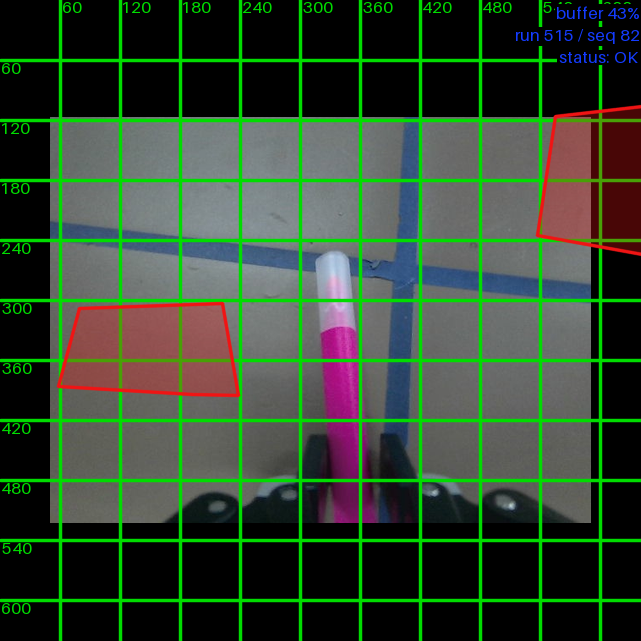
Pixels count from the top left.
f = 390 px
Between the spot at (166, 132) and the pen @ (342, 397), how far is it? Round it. ~17 cm
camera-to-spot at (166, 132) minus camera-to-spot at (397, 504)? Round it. ~9 cm
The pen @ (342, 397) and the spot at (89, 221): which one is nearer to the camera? The pen @ (342, 397)
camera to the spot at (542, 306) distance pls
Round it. ~18 cm
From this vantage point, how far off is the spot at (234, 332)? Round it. ~17 cm
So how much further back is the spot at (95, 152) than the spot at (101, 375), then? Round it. ~4 cm
